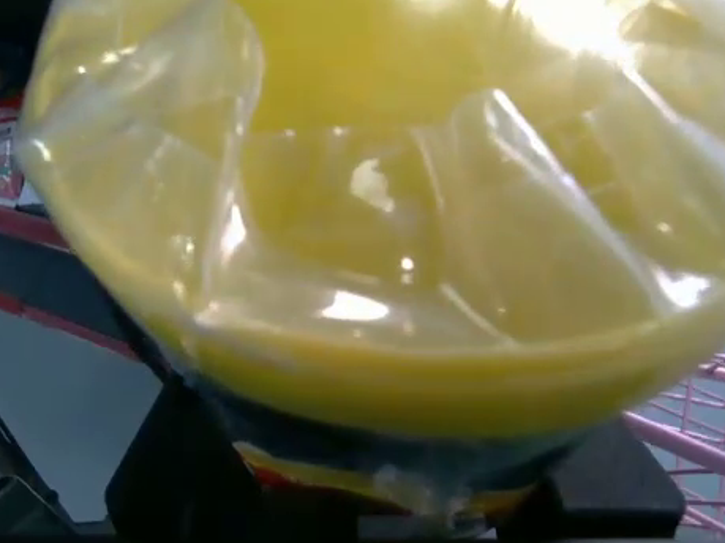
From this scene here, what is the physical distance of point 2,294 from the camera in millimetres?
1104

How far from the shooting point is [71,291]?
3.491ft

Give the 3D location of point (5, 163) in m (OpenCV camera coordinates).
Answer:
(-0.498, -0.151, 0.678)

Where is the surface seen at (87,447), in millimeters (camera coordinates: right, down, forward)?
(-552, 353, 995)

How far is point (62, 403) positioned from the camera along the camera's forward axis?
1026 mm

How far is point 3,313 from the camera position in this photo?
3.754 feet

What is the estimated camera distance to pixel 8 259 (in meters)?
1.135

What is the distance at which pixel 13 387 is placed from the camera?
3.477ft

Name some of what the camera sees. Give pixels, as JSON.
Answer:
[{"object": "yellow lid", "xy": [417, 221]}]

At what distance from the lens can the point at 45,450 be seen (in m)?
0.999

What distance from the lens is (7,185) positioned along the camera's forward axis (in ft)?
2.204
